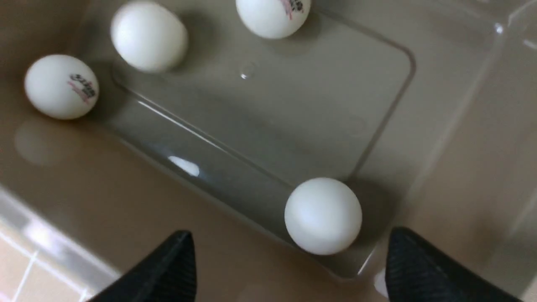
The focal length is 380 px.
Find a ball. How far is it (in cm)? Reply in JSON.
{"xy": [323, 209], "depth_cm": 18.3}
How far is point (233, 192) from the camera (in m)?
0.234
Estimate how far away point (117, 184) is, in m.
0.208
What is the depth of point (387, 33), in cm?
21.6
